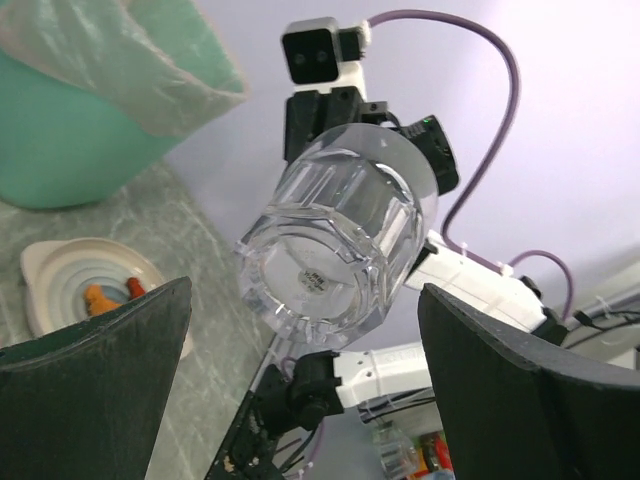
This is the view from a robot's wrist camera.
the food plate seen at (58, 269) lateral side vs the fingertips:
Left.
the food plate range from camera:
43.4 centimetres.
